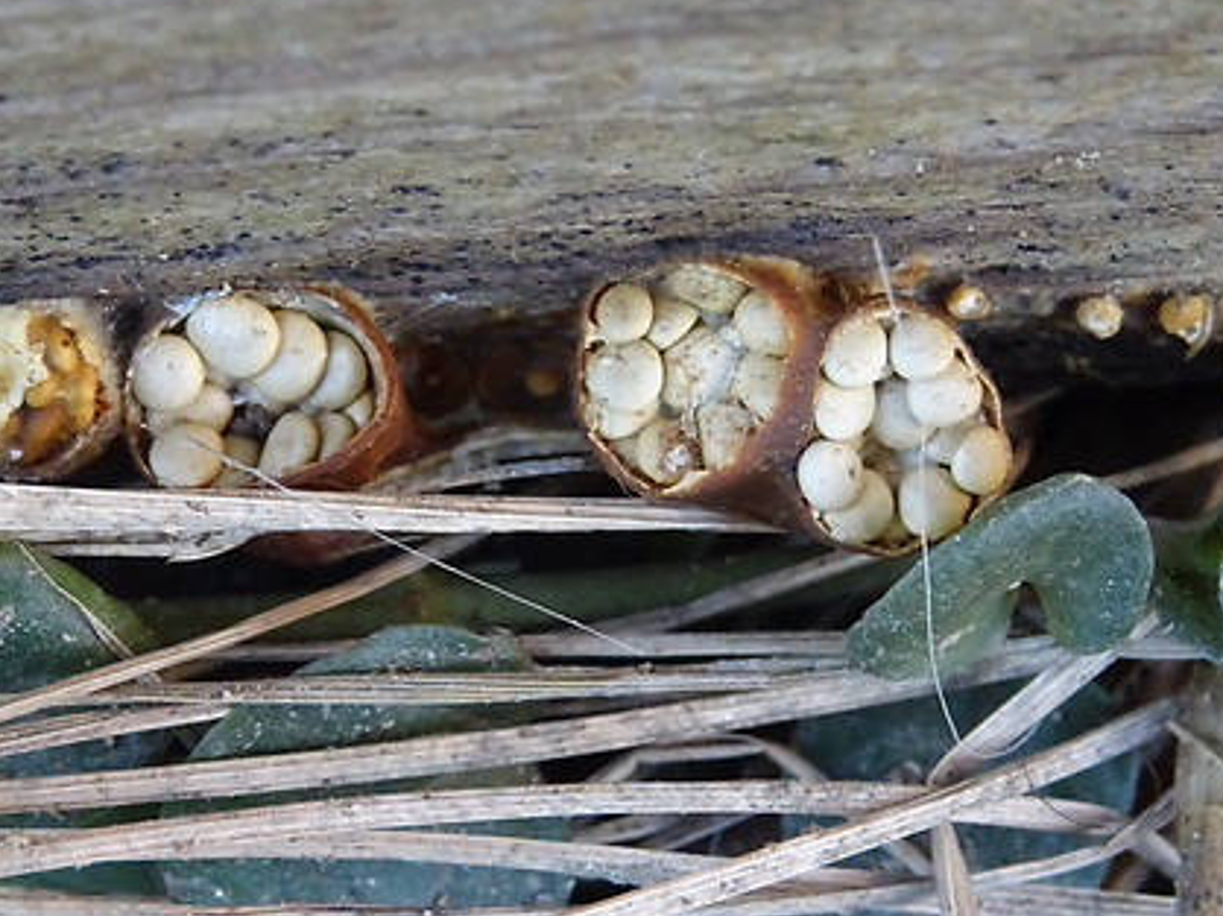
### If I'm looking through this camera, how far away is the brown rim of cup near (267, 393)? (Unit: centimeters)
Approximately 7 centimeters.

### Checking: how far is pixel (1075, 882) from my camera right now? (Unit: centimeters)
Around 7 centimeters.

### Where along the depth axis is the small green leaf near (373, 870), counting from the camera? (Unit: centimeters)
Maybe 7 centimeters.

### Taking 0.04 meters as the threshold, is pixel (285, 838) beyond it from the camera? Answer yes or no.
yes

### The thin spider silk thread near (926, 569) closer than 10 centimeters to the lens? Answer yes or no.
yes

